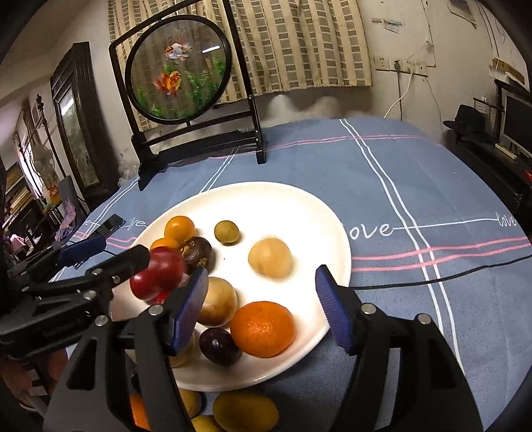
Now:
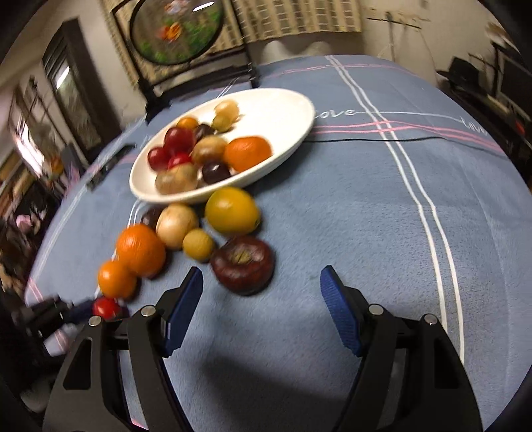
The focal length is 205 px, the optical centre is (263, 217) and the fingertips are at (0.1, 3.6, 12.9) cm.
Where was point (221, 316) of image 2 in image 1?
out of view
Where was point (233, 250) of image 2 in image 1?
out of view
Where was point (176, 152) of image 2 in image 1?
[163, 290]
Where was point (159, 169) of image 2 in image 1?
[145, 298]
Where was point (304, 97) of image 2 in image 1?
[328, 207]
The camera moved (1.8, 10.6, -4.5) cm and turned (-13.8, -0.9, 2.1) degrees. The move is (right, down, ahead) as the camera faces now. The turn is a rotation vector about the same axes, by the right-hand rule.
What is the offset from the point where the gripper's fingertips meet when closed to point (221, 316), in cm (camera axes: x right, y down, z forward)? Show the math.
Match in image 1: out of view, so can't triangulate
Estimated depth ~ 12.4 cm
Right of the camera ~ -2.8 cm
Down from the camera ~ 6.7 cm
From the fingertips = (right, down, depth) - fingertips = (-2.8, 6.7, 12.4) - (0.1, 3.6, 12.9) = (-2.9, 3.1, -0.5) cm
If I closed now, would that point be between the fingertips? no
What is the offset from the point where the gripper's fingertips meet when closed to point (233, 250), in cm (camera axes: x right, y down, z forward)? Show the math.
Match in image 1: out of view, so can't triangulate
Estimated depth ~ 13.5 cm
Right of the camera = (x - centre x) * depth / focal length = (233 - 263) * 13.5 / 205 = -2.0 cm
Down from the camera = (y - centre y) * depth / focal length = (250 - 217) * 13.5 / 205 = 2.2 cm
From the fingertips = (right, down, depth) - fingertips = (-2.0, 2.2, 13.5) - (0.1, 3.6, 12.9) = (-2.1, -1.4, 0.6) cm
If I closed now, would that point be between the fingertips? maybe
